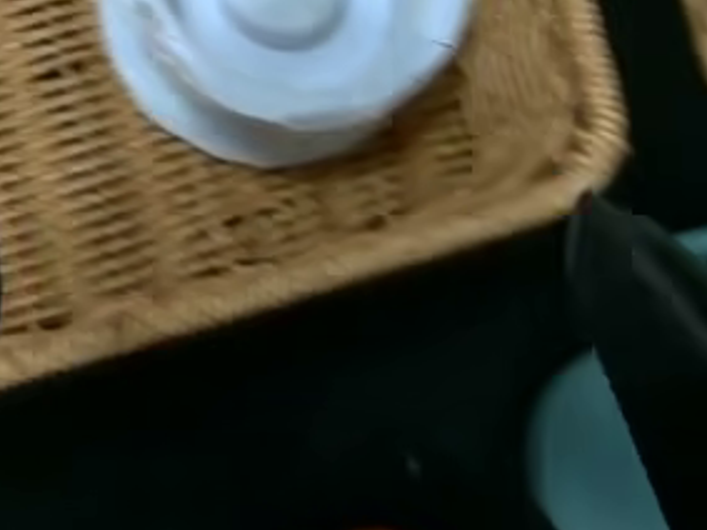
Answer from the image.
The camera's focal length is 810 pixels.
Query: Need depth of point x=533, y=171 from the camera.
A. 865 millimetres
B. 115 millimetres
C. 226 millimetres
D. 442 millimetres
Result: C
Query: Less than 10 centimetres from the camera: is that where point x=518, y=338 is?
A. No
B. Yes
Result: A
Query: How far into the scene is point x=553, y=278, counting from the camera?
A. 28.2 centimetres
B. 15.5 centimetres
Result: A
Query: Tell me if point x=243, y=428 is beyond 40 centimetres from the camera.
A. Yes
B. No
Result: B
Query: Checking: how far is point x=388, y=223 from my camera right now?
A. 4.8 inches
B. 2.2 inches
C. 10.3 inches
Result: C
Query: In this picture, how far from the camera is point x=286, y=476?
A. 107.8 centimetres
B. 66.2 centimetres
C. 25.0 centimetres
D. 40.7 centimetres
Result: C
